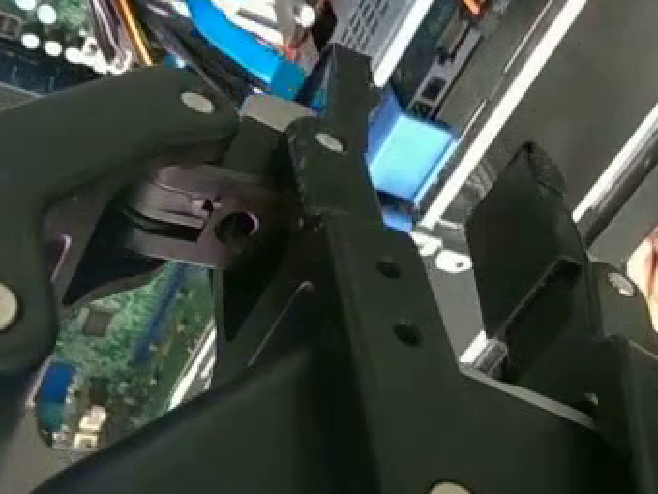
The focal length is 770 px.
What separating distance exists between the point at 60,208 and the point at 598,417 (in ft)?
0.22

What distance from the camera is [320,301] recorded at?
0.09 meters

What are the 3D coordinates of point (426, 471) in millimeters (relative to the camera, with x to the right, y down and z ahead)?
(9, 20, 68)

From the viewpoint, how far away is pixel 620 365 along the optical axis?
9.7 cm

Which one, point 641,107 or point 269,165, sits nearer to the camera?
point 269,165

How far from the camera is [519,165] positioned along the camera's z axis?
15.2cm

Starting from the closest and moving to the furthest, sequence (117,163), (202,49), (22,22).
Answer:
(117,163) < (202,49) < (22,22)

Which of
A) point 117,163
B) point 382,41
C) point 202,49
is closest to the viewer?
point 117,163

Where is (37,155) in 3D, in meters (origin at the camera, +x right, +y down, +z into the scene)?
(-0.033, -0.010, 0.087)

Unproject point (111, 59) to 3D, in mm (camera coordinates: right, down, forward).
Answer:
(-87, -75, 306)

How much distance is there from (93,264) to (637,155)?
0.611ft

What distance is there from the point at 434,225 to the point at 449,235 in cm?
1.0

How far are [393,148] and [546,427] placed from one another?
151mm

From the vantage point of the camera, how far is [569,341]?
113mm

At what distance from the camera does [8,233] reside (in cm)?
7.7

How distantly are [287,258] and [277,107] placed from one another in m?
0.03

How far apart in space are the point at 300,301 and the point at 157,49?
228 mm

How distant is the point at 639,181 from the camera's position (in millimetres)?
237

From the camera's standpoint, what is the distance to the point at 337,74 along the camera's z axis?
143mm

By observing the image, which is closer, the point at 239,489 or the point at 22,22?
the point at 239,489

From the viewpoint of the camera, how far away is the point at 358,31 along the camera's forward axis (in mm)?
251

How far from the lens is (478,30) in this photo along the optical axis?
205mm

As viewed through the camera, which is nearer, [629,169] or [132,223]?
[132,223]
